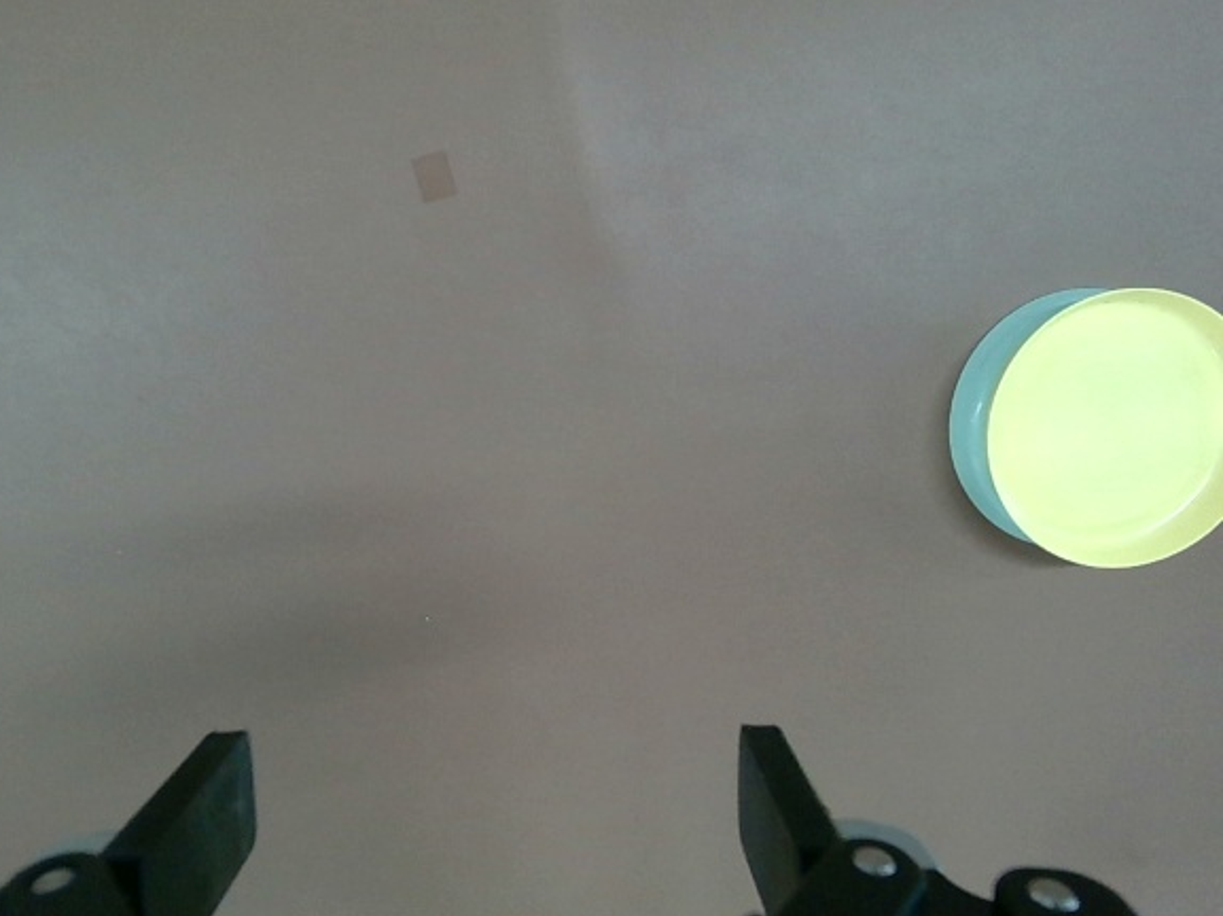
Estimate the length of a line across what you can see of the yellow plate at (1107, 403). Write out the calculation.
True size ≈ 18.0 cm
Opposite edges: (1105, 293), (1105, 567)
Size in the image = 567 − 293 = 274 px
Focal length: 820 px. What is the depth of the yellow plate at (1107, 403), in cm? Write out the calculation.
Depth = focal length × true size ÷ size in the image = 820 × 18.0 ÷ 274 = 53.9 cm
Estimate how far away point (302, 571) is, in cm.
58.0
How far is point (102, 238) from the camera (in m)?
0.546
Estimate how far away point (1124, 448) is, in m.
0.541
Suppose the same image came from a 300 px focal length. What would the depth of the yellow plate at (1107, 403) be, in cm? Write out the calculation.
Depth = focal length × true size ÷ size in the image = 300 × 18.0 ÷ 274 = 19.7 cm
